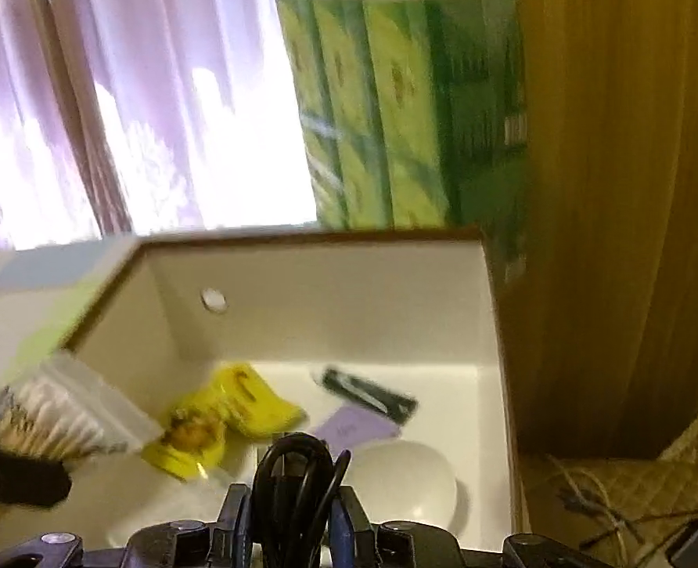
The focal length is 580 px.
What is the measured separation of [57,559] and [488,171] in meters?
0.416

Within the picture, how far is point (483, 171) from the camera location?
1.432 feet

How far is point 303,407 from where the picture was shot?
41.3 centimetres

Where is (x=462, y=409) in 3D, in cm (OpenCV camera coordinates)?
(8.0, 8.6, 39.8)

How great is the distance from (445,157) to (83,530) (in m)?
0.353

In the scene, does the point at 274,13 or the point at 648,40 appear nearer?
the point at 648,40

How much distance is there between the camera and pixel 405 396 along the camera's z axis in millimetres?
415

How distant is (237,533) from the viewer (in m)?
0.097

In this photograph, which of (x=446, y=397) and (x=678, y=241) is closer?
(x=446, y=397)

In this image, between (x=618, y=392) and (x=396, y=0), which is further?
(x=618, y=392)

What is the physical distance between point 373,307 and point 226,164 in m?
1.219

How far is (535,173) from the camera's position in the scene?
630 mm

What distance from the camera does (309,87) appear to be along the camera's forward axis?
1.836 feet

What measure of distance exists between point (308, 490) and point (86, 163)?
5.090 feet

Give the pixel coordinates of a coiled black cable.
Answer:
(295, 484)

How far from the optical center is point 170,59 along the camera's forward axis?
140.2 cm

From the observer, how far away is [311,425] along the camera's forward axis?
0.398 m

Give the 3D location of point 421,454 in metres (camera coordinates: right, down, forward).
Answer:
(0.043, 0.097, 0.327)
